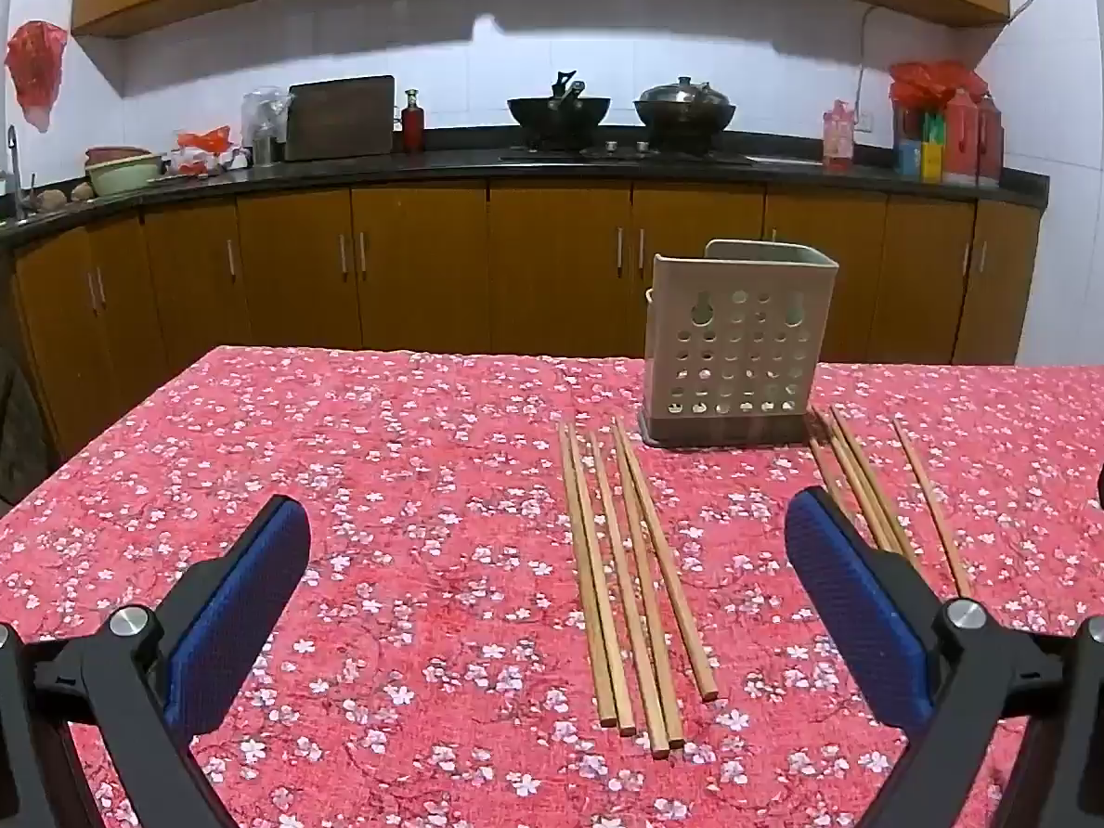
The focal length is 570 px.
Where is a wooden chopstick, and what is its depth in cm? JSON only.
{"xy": [707, 686], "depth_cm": 20.8}
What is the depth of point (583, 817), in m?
0.154
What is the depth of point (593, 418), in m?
0.459
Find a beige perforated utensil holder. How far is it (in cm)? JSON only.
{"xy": [737, 317], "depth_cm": 38.1}
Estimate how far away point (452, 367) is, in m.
0.546
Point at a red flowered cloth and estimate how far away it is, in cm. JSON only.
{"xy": [412, 753], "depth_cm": 18.1}
